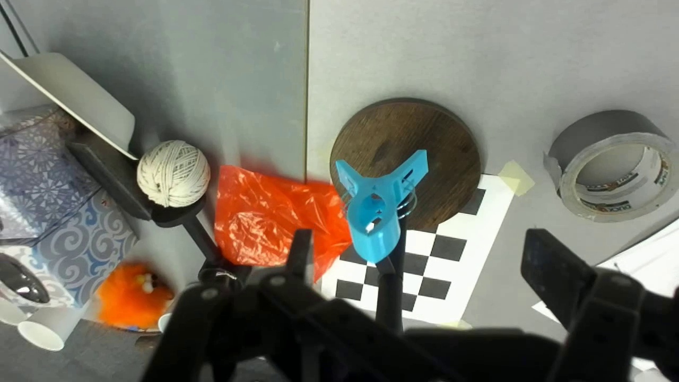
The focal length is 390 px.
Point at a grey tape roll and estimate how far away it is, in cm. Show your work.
Position in the image: (594, 129)
Edge pixels: (592, 114), (637, 215)
Size in the image = √((637 − 592)² + (215 − 114)²) = 111 px
Actual size ≈ 10.7 cm
Depth = focal length × actual size ÷ size in the image = 390 × 10.7 ÷ 111 = 37.6 cm
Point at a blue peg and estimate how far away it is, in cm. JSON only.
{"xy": [377, 243], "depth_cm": 24.3}
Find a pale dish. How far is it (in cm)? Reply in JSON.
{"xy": [80, 90], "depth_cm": 36.7}
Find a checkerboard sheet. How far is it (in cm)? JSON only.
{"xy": [446, 248], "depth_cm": 50.5}
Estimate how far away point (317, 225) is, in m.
0.50
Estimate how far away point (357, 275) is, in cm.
56.3
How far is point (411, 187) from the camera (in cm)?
30.6
